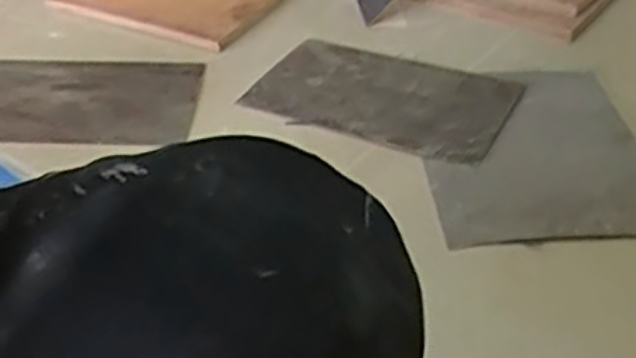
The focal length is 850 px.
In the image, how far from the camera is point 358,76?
1.15 metres

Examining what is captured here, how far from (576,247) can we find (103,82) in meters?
0.67

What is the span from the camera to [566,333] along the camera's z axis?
84.2 centimetres

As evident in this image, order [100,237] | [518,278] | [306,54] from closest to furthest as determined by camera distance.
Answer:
[100,237] < [518,278] < [306,54]

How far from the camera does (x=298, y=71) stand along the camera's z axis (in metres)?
1.15

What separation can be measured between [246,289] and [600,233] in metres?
0.76

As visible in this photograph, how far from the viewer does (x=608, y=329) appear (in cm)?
81.2

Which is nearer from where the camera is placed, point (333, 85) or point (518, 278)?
point (518, 278)

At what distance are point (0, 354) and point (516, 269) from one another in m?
0.69

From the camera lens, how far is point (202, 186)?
0.25 meters

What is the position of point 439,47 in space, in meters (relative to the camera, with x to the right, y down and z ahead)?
(0.178, -0.194, 1.253)

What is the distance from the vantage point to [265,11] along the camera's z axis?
1.30 metres

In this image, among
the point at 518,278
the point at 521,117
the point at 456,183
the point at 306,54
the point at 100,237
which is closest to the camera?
the point at 100,237

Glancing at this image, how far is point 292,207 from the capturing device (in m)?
0.25

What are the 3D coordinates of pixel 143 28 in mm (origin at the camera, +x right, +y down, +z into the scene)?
(-267, -229, 1296)

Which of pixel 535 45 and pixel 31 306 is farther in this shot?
pixel 535 45

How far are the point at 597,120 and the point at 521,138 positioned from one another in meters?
0.14

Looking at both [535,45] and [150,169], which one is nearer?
[150,169]

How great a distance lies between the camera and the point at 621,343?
812mm

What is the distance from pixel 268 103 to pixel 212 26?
8.58 inches

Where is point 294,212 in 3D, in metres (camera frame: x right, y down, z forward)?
(-0.007, 0.010, 0.251)

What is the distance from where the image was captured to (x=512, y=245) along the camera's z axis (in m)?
0.88

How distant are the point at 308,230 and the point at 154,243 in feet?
0.15
